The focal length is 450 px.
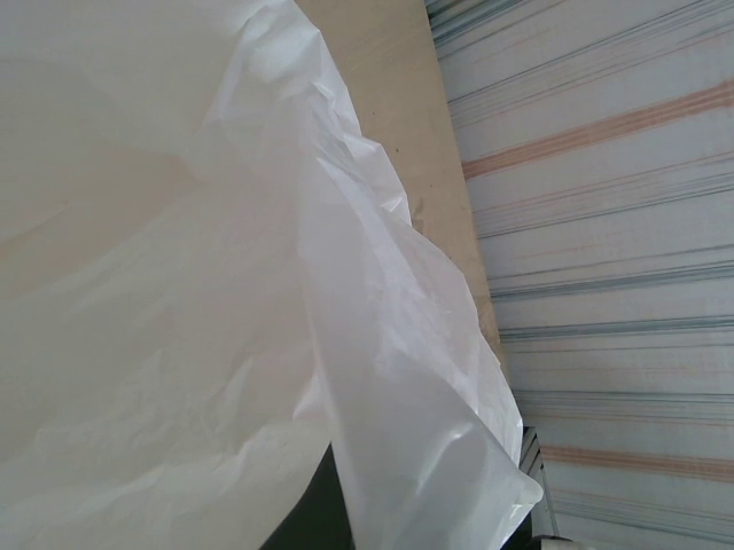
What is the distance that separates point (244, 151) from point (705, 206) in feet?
1.99

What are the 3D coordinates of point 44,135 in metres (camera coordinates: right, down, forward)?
(-0.179, -0.077, 0.249)

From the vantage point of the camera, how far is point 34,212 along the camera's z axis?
24.2cm

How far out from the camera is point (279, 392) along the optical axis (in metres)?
0.35

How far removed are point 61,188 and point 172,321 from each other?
4.03 inches

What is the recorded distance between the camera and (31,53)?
0.812 feet

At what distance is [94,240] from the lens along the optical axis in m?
0.26

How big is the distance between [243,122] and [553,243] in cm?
55.1

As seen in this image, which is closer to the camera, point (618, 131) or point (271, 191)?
point (271, 191)

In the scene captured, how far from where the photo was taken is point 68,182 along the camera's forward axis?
25.7cm

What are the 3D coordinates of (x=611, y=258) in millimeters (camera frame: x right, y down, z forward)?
(378, -21, 672)

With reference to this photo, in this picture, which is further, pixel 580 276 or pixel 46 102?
pixel 580 276

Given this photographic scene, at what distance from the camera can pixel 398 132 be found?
56.5cm

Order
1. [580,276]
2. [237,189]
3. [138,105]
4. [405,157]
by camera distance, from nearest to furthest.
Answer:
[138,105]
[237,189]
[405,157]
[580,276]

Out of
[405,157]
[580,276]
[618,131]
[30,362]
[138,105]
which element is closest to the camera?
[30,362]

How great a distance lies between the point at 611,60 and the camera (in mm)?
614

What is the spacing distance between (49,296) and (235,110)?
17.9 centimetres

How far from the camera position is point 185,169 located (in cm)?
31.5

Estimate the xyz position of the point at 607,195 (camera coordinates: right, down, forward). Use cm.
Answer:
(36.2, -11.3, 65.6)

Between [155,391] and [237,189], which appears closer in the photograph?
[155,391]

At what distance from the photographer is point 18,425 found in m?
0.22

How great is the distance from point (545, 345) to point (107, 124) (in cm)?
70.9

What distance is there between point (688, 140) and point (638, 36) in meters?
0.15
